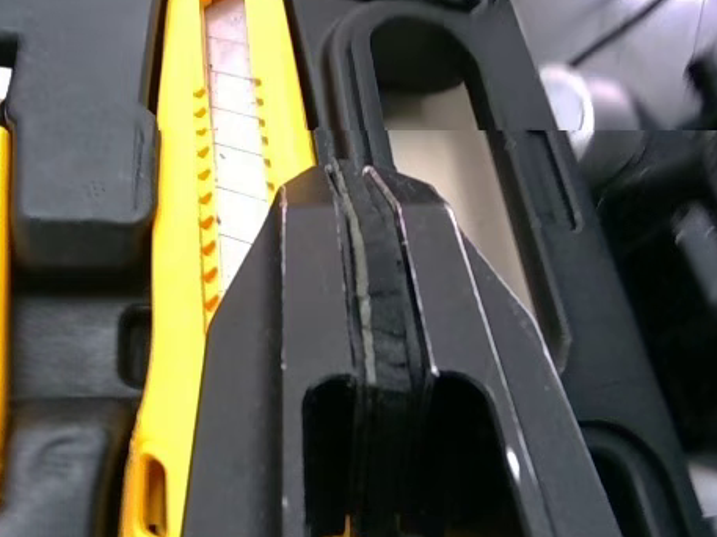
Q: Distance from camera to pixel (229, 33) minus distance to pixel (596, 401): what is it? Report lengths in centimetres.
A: Relative to the camera, pixel (229, 33) is deeper than pixel (596, 401) by 2.1 cm.
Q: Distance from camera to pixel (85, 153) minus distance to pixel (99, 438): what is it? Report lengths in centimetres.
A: Relative to the camera, pixel (85, 153) is deeper than pixel (99, 438) by 2.3 cm.
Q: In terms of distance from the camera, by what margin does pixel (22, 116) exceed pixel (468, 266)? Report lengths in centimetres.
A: Along the depth axis, pixel (22, 116) lies beyond pixel (468, 266) by 3.8 cm.
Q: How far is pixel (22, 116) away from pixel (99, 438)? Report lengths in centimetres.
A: The 3D distance between pixel (22, 116) and pixel (99, 438) comes to 6.1 cm.
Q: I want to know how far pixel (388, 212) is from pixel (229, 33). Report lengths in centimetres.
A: The vector from pixel (388, 212) to pixel (229, 33) has a length of 8.0 cm.
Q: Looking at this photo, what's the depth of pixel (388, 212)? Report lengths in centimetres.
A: The estimated depth of pixel (388, 212) from the camera is 7.3 cm.
